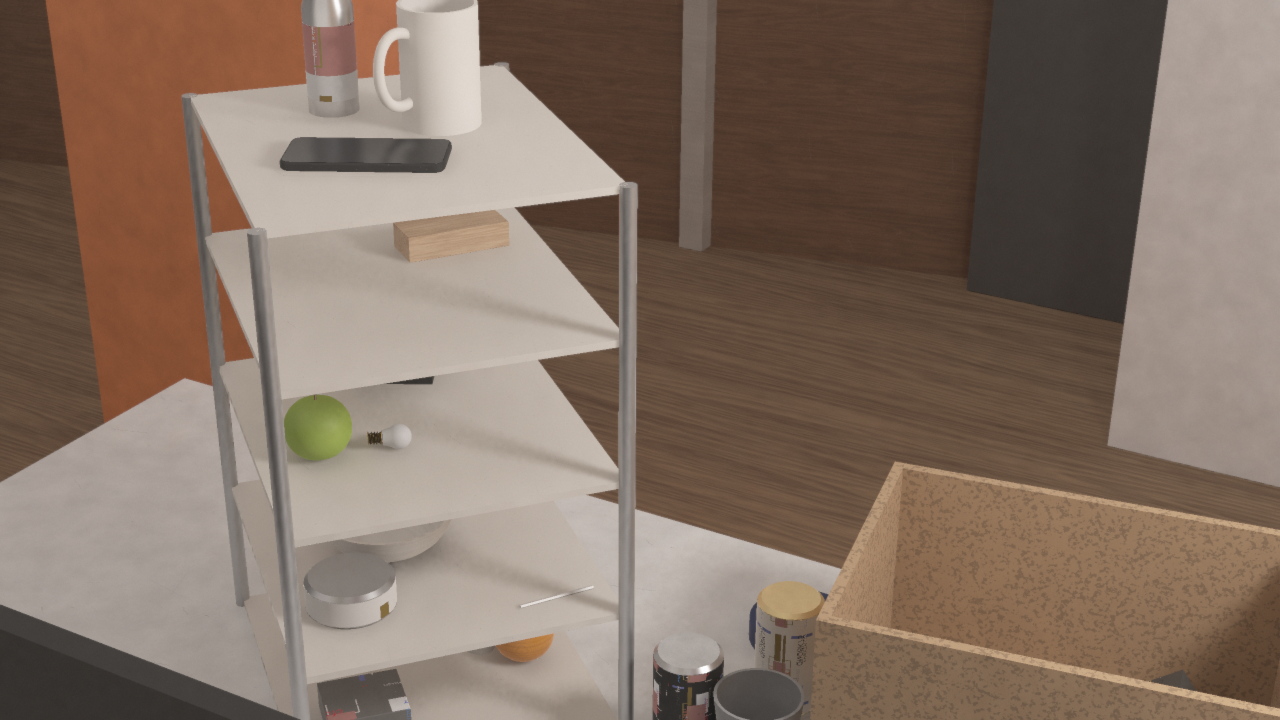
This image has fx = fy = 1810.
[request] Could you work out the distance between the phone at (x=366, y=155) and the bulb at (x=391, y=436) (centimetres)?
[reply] The straight-line distance between the phone at (x=366, y=155) and the bulb at (x=391, y=436) is 27 cm.
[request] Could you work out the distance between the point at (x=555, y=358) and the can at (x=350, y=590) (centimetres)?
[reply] The straight-line distance between the point at (x=555, y=358) and the can at (x=350, y=590) is 266 cm.
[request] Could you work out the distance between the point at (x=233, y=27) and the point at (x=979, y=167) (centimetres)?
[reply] The straight-line distance between the point at (x=233, y=27) and the point at (x=979, y=167) is 239 cm.
